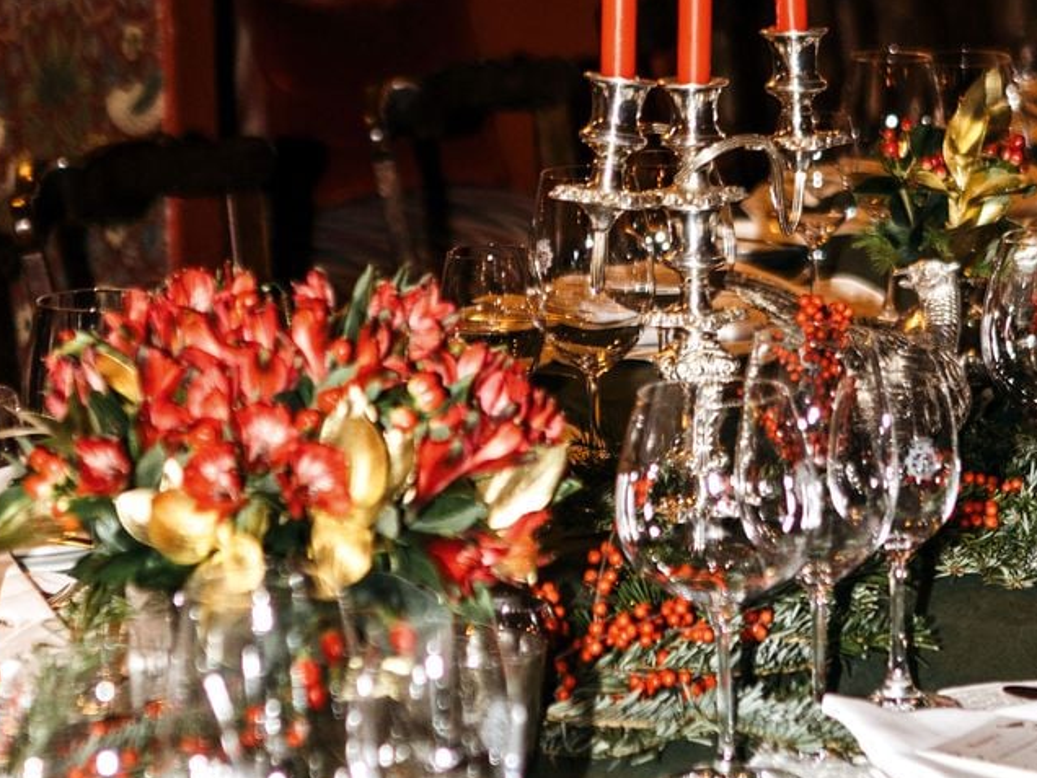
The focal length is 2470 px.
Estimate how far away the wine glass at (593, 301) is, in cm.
202.3
